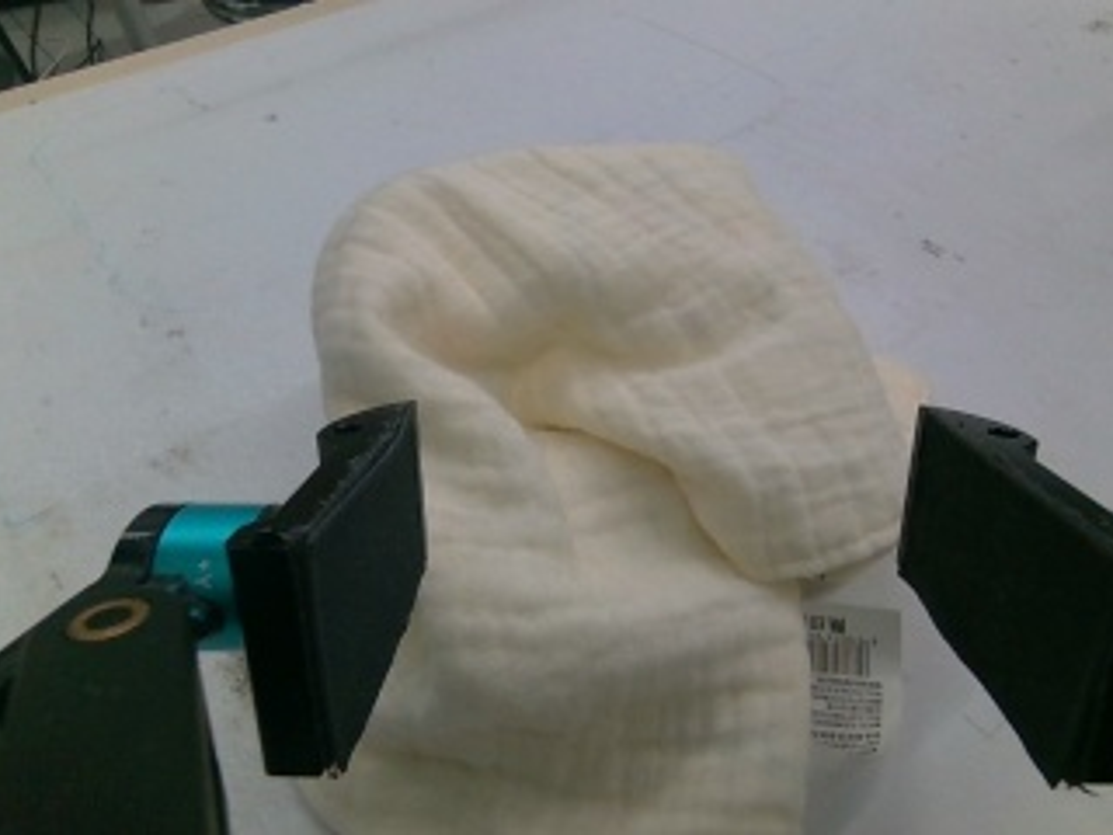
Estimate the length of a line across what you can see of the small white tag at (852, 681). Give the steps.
Physical span ≈ 2.8 cm
Edge pixels: (852, 607), (852, 749)
Span in the image = 749 - 607 = 142 px
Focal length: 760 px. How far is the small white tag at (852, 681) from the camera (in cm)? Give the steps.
Distance from the camera = focal length × physical span / span in the image = 760 × 2.8 / 142 = 15.0 cm
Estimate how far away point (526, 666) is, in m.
0.111
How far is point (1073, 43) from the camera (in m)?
0.368
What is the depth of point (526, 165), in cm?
17.0
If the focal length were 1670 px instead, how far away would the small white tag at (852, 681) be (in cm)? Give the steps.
Distance from the camera = focal length × physical span / span in the image = 1670 × 2.8 / 142 = 32.9 cm
